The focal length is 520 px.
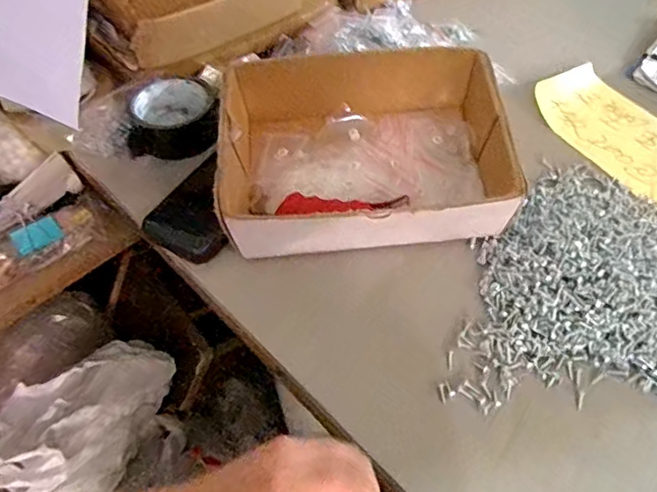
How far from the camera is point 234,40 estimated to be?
63.5cm

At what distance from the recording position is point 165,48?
0.57 meters

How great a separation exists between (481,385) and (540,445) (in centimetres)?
5.8

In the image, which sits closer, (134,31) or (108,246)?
(134,31)

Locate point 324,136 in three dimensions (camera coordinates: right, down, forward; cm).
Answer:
(-0.3, -11.8, 54.8)

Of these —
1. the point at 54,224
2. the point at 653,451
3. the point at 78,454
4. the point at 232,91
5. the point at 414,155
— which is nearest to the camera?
the point at 653,451

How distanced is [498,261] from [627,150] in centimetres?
24.4

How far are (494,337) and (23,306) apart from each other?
48.4 cm

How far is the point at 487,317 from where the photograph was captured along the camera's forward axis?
1.491ft

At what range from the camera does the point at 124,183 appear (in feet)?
1.97

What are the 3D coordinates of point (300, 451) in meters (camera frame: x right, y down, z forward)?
(-0.013, 0.106, 0.298)

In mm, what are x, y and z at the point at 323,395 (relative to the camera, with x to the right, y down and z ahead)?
(-2, 117, 444)

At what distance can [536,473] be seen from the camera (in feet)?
1.29

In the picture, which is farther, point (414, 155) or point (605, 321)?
point (414, 155)

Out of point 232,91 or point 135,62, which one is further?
point 135,62

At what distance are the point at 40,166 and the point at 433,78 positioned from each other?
44.5cm

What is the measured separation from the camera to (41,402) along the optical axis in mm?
781

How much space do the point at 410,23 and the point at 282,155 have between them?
29.2 cm

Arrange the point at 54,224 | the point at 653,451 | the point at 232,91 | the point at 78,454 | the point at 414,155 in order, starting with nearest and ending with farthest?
the point at 653,451
the point at 232,91
the point at 414,155
the point at 54,224
the point at 78,454

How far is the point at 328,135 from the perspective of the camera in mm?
547

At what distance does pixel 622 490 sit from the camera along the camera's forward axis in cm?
38.6

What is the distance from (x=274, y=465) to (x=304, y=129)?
0.36 metres

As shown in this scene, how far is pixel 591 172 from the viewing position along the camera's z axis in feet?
1.78
